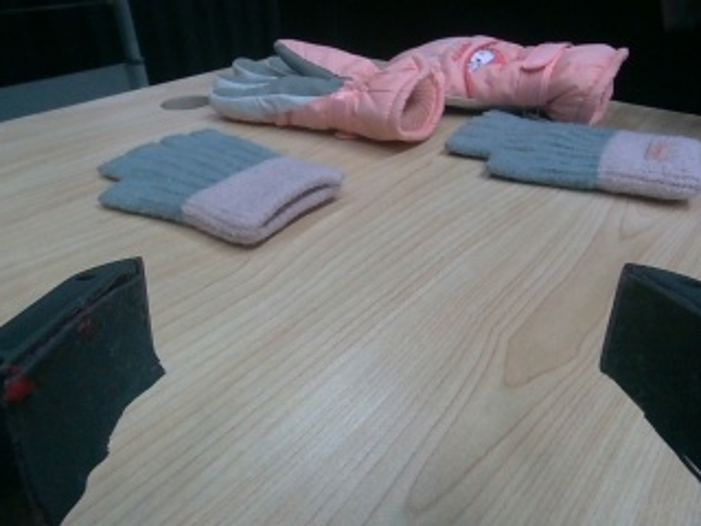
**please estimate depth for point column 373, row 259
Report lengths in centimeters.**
approximately 23.2 cm

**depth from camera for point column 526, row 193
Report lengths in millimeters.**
approximately 288 mm

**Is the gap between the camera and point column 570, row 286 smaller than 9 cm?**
no

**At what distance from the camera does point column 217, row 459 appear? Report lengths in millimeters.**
approximately 143 mm

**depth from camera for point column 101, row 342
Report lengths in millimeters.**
approximately 75 mm

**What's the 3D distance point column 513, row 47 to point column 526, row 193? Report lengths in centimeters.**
approximately 20.0 cm

